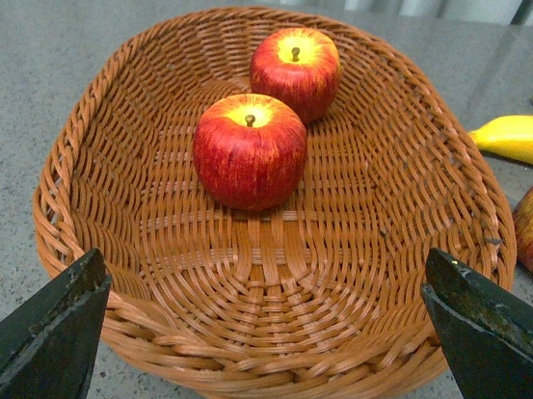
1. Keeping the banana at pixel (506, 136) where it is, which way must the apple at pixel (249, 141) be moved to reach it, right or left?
right
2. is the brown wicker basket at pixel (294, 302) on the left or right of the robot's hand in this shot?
right
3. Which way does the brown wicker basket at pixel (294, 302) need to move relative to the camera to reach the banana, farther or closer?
farther
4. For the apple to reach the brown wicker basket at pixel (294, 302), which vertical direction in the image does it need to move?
down
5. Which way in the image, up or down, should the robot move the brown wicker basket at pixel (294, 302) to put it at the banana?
up
